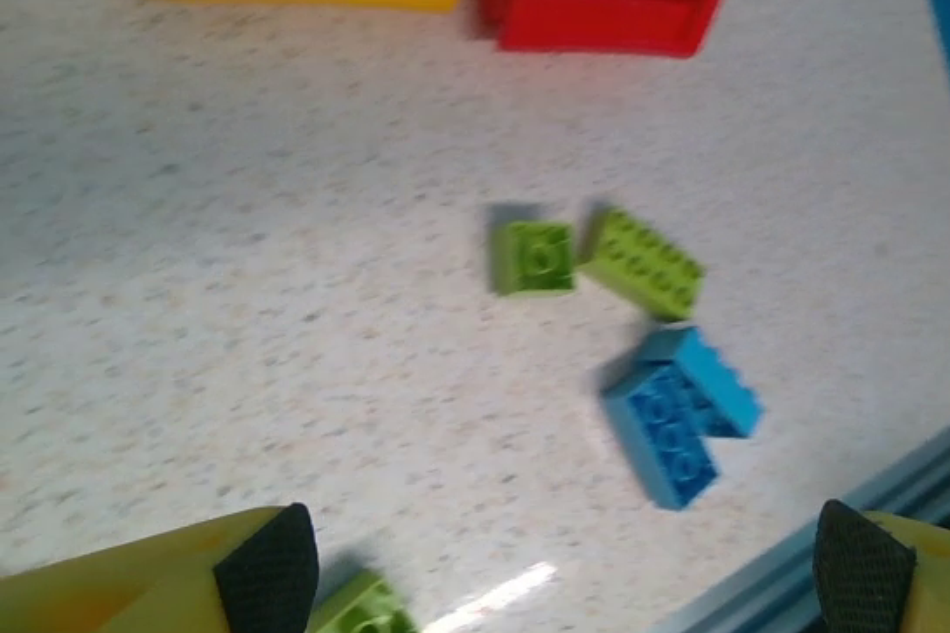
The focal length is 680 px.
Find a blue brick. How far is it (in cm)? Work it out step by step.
Position in the image: (652, 419)
Opposite edges: (634, 372), (690, 502)
Size in the image = sqrt((690 - 634)^2 + (502 - 372)^2) = 142 px
True size: about 6.8 cm
Depth = focal length * true size / size in the image = 680 * 6.8 / 142 = 32.6 cm
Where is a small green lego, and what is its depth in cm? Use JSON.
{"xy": [361, 632], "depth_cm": 24.4}
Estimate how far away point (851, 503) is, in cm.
42.0
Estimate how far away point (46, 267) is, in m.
0.225
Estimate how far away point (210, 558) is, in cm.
7.3
